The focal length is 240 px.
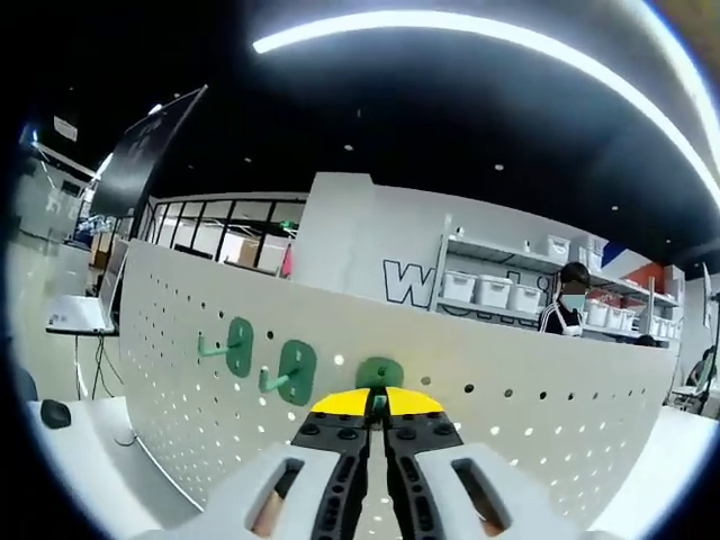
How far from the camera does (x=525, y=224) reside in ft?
8.14

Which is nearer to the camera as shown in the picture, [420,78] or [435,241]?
[420,78]

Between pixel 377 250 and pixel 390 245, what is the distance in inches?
6.45

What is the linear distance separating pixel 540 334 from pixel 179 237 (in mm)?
5815

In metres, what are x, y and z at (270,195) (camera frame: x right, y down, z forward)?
(-1.743, -1.375, 3.599)

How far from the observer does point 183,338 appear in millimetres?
163

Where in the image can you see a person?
(566, 304)

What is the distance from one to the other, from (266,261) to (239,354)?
3722 mm

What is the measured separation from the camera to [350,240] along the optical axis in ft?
8.81

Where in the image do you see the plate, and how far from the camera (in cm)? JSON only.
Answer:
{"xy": [540, 405], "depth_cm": 10.4}

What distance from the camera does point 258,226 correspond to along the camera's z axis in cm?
363.1

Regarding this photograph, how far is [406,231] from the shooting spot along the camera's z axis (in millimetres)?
2723

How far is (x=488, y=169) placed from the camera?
2128mm

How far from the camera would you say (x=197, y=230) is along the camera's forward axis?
3.85m

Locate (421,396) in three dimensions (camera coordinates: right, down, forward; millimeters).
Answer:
(22, 56, 99)

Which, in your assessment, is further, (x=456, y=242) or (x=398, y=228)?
(x=398, y=228)

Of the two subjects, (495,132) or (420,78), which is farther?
(495,132)

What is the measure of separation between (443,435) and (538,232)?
3.19 meters

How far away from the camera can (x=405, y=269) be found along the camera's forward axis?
265.1 cm
